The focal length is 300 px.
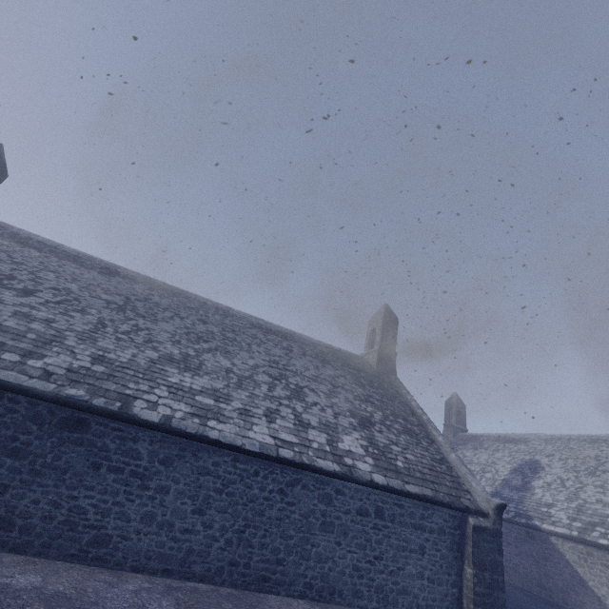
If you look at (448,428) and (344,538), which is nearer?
(344,538)

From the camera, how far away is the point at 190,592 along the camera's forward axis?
20.8ft

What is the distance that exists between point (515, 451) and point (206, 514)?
2477 centimetres

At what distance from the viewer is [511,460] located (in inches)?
871

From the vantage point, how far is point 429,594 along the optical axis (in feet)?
28.0

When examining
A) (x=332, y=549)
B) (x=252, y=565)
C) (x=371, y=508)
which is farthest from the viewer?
(x=371, y=508)

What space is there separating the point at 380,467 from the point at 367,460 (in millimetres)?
435

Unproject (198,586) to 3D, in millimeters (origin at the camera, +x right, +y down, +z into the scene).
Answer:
(-2325, 6182, 6672)

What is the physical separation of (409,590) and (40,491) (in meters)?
9.54

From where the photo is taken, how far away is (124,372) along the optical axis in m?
8.54

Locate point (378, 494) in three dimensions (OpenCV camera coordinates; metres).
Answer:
(2.19, 5.63, 9.02)

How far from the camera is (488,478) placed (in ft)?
70.4

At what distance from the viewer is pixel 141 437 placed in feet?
24.3

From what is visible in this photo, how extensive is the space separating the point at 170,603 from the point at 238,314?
11.5 m

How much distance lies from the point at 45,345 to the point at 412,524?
1156 cm

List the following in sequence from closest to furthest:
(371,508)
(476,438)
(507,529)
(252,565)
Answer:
(252,565), (371,508), (507,529), (476,438)

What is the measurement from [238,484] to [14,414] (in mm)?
5297

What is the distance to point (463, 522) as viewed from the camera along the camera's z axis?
962 centimetres

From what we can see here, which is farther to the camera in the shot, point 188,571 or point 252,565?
point 252,565

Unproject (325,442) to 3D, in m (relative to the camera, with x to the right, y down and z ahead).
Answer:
(0.68, 4.34, 9.62)

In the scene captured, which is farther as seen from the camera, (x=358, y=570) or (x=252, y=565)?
(x=358, y=570)

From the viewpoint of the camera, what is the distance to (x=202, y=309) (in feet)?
48.3

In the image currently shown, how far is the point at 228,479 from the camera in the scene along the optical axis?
7762mm
